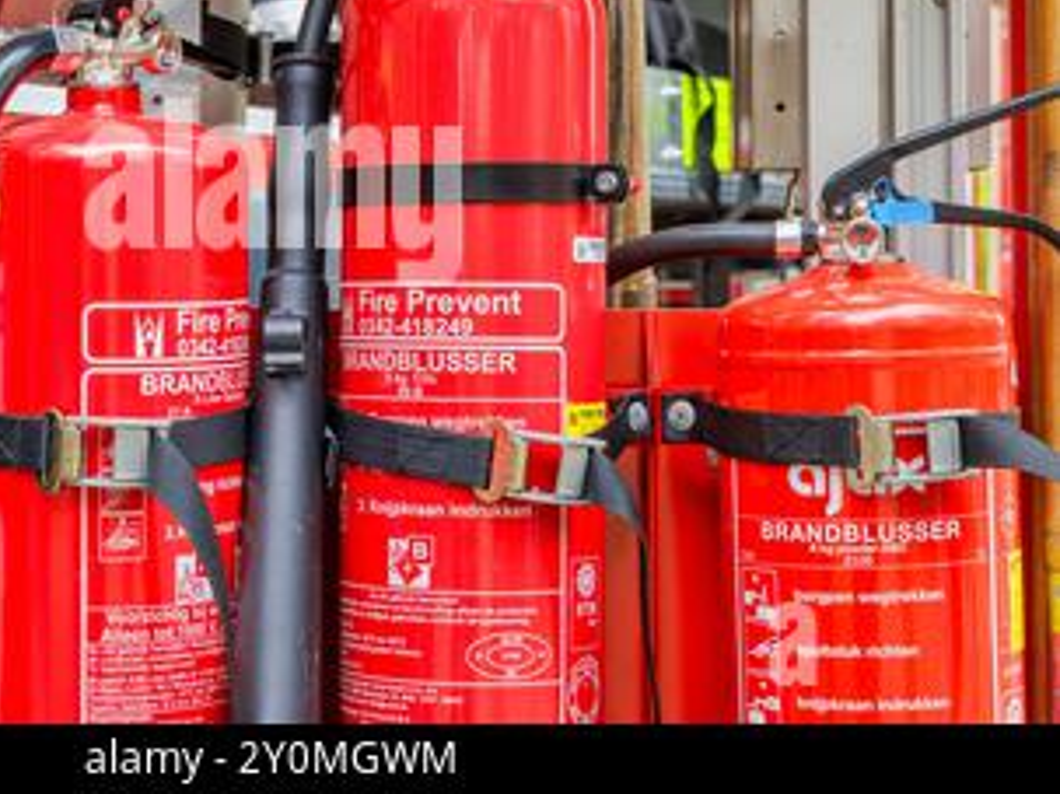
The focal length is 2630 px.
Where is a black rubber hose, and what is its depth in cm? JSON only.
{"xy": [302, 390], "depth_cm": 154.8}
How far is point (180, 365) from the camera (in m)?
1.50
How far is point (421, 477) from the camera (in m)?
1.51
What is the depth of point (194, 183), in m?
1.51
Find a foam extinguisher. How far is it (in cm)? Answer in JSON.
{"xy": [89, 390], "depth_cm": 148.3}
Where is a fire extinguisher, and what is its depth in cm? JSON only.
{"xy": [474, 309], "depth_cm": 150.6}
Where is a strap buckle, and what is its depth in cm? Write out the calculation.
Pixel: (519, 466)
Edges: (491, 470), (603, 452)
Apparent size = sqrt((603 - 491)**2 + (470 - 452)**2) = 113 px
Real size ~ 6.4 cm
Distance = focal length * real size / apparent size = 2630 * 6.4 / 113 = 149.0 cm
